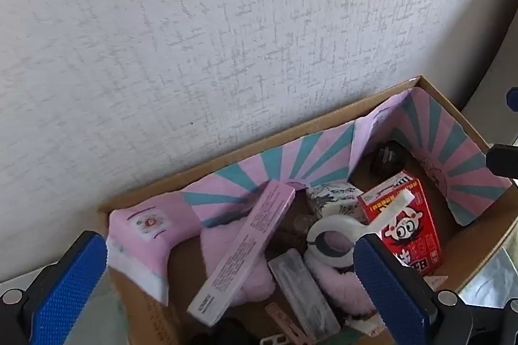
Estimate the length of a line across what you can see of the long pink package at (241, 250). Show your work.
Real size ≈ 2.1 cm
Edges: (231, 244), (255, 260)
Apparent size = √((255 − 231)² + (260 − 244)²) = 29 px
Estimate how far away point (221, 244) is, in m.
0.23
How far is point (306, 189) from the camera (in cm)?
25.0
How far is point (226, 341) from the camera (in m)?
0.19
